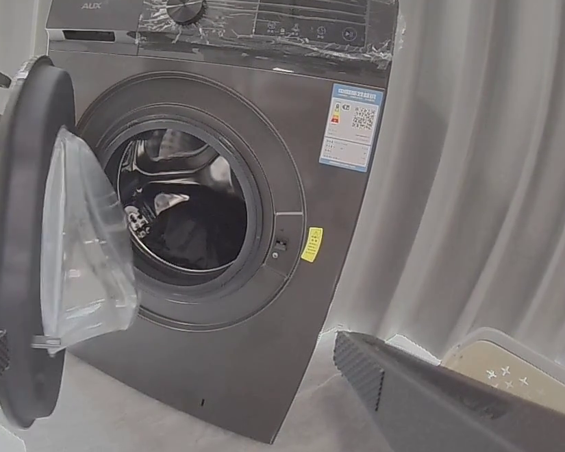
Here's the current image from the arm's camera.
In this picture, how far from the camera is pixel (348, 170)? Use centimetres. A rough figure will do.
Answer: 50 cm
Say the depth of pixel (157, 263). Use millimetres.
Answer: 681 mm
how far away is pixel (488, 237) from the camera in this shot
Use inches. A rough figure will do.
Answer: 38 in
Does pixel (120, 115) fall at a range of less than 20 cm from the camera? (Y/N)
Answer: N
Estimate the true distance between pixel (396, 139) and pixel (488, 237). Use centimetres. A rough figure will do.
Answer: 37 cm
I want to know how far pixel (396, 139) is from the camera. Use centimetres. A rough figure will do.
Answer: 93 cm
